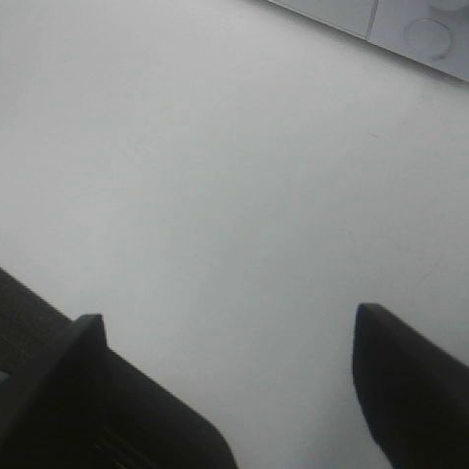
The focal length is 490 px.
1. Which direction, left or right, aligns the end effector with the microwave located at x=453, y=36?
right
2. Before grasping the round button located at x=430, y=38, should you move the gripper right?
yes
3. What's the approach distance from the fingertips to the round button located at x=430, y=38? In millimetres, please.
280 mm
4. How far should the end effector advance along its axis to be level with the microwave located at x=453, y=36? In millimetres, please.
265 mm
